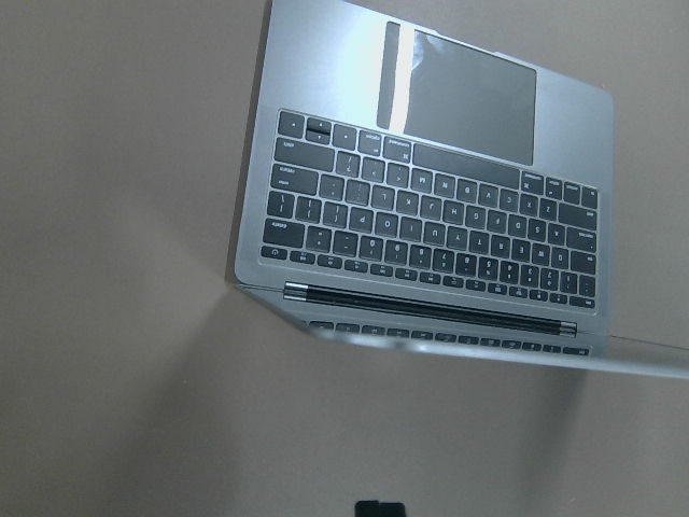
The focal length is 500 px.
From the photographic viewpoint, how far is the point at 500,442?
37.3cm

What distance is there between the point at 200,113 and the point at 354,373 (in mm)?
201

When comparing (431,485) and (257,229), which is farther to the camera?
(431,485)

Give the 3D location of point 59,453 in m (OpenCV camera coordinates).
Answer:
(-0.160, 0.108, 0.281)

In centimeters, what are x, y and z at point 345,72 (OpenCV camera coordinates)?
(0.0, -13.4, 35.6)

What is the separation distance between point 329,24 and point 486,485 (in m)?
0.352

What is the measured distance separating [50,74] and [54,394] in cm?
19.0

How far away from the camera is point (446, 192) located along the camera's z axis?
0.371 m

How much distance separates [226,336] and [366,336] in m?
0.216

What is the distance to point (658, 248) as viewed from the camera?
44.9 cm

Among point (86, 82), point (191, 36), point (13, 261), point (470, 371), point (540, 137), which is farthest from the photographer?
point (540, 137)

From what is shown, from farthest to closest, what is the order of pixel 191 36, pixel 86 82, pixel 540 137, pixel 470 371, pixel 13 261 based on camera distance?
pixel 540 137 → pixel 470 371 → pixel 191 36 → pixel 86 82 → pixel 13 261

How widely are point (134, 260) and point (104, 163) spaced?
6.2 centimetres

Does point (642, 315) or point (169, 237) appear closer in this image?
point (169, 237)

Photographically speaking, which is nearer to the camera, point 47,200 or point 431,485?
point 47,200

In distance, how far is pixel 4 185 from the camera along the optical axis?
0.287 metres

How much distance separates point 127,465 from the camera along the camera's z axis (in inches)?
11.45

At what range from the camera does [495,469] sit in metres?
0.370

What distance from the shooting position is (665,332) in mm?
440

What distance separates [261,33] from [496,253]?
0.233 metres

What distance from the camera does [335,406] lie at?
13.21 inches

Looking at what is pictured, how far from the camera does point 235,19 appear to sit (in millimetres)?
344

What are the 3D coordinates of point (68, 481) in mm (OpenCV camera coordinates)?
(-155, 124, 280)
